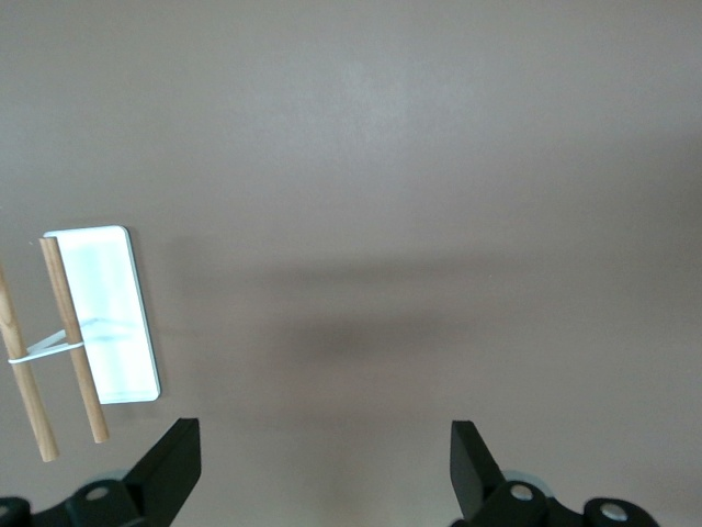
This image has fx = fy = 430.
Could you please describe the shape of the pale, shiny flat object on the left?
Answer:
It is a rectangle with rounded corners.
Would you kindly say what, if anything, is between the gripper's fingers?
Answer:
The gripper isn't holding or touching anything.
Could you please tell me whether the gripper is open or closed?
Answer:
It is open.
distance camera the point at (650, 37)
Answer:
46.4 centimetres
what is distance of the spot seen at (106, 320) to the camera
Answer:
55.4 centimetres
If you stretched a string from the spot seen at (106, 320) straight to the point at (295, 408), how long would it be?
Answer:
27.5 centimetres
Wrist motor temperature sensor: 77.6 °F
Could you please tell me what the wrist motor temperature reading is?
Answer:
77.6 °F
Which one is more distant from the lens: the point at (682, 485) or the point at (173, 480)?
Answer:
the point at (682, 485)
